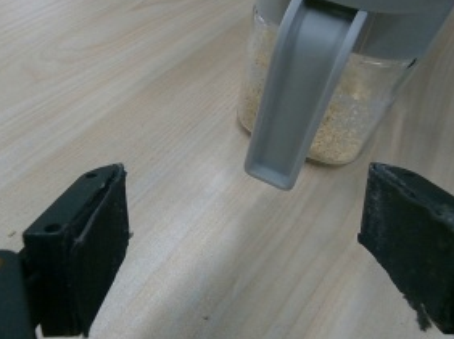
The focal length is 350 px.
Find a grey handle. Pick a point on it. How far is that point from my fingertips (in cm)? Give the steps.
Where the fingertips would meet: at (250, 179), depth ≈ 11.2 cm
Grey handle: at (319, 28), depth ≈ 10.6 cm
Ahead = object depth - fingertip depth = 10.6 - 11.2 = -0.6 cm
Right of the fingertips ≈ 2.0 cm
Down from the fingertips ≈ -4.7 cm
Distance = √(ahead² + right² + down²) = √((-0.6)² + 2.0² + (-4.7)²) = 5.1 cm
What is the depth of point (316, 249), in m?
0.150
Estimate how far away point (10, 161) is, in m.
0.164
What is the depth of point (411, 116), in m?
0.212
